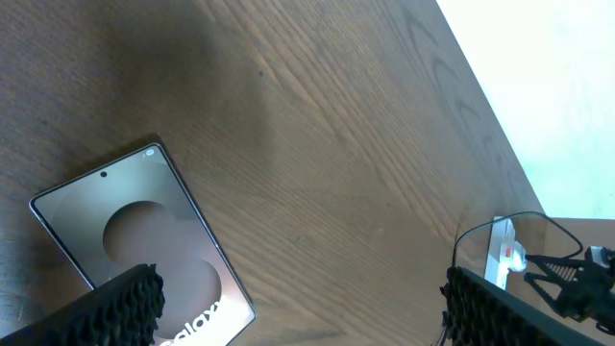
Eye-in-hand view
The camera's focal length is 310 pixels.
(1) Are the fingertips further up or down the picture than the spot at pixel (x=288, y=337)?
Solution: Up.
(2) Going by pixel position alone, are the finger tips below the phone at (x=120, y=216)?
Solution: Yep.
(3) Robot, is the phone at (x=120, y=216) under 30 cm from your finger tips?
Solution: Yep.
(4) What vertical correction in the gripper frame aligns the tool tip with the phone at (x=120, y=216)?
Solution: 4.0 cm down.
